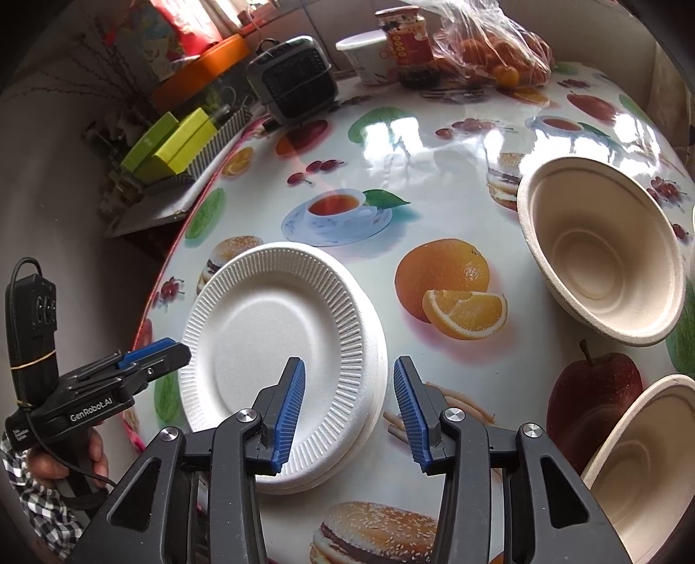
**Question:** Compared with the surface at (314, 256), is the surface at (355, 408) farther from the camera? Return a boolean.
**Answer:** False

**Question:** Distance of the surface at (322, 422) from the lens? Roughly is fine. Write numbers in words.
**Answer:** Fourteen centimetres

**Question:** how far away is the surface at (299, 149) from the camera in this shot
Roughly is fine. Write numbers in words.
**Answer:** Thirty-one centimetres

